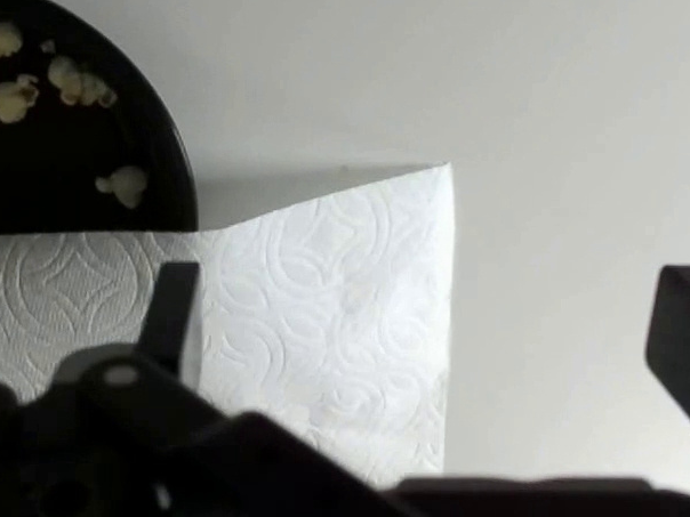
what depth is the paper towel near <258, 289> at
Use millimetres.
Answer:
340 mm.
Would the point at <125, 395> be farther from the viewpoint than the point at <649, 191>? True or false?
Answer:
False.
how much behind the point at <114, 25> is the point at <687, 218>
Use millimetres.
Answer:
63 mm.
